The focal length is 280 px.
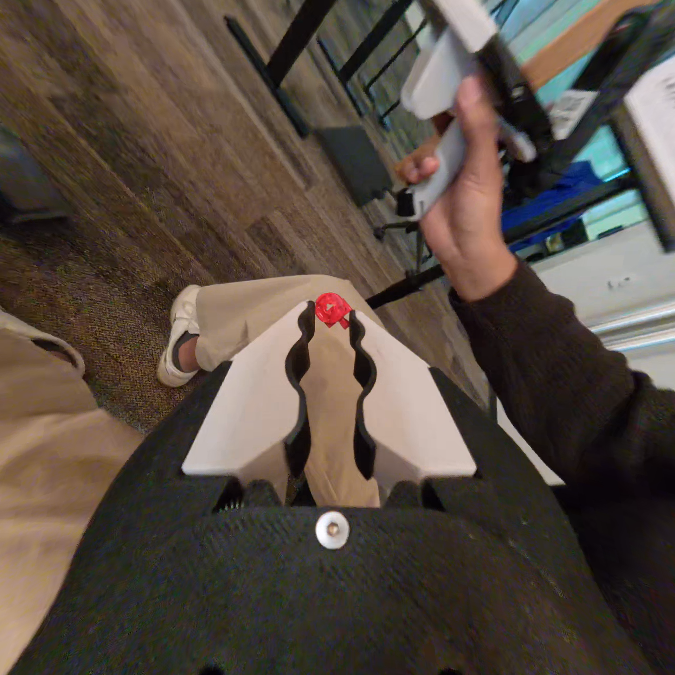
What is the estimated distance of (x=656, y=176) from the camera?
32.5 cm

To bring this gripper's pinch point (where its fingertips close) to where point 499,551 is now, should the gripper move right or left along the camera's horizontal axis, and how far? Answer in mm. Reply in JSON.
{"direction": "right", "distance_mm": 27}

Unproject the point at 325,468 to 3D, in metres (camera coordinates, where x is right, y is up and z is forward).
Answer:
(-0.012, -0.121, 0.262)

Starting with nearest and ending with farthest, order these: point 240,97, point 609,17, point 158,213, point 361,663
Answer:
point 361,663
point 158,213
point 240,97
point 609,17

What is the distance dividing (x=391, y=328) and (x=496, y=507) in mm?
1595

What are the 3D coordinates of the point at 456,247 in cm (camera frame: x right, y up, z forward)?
(11.8, 8.9, 28.1)

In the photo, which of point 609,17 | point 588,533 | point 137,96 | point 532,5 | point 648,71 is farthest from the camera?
point 532,5

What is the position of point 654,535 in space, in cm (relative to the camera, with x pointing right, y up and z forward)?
(24.5, -15.4, 21.9)

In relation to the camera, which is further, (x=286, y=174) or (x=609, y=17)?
(x=609, y=17)

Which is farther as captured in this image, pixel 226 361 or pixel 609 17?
pixel 609 17

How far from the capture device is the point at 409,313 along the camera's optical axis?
184.5cm

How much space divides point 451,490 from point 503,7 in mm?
3089

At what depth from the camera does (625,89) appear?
206 millimetres

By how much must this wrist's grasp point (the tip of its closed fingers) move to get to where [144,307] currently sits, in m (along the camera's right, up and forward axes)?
(-0.507, 0.065, 0.590)

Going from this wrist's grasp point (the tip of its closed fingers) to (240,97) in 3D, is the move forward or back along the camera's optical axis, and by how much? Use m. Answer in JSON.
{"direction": "forward", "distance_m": 1.108}

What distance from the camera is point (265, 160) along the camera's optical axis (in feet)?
4.145

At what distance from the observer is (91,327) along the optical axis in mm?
651

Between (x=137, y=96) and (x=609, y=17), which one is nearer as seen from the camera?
(x=137, y=96)

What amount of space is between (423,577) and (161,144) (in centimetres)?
124.0

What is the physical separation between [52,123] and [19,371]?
768 millimetres

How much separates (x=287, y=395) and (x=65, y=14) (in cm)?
141.5

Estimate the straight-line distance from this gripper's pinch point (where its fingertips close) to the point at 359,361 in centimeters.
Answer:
5.3

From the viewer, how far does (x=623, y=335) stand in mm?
2030

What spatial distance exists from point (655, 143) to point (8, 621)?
0.724 m

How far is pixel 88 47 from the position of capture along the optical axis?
0.833 meters

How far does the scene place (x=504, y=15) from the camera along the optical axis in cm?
194.1

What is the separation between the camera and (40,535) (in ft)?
0.687
